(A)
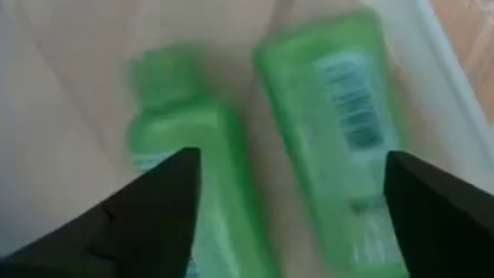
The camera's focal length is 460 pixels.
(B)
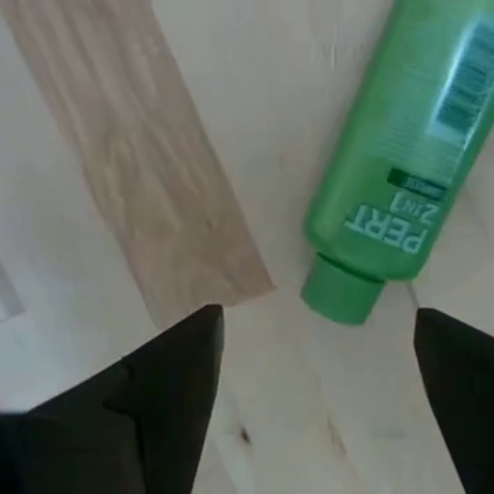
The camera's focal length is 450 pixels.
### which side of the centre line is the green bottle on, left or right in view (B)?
right

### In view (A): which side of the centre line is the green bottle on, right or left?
right

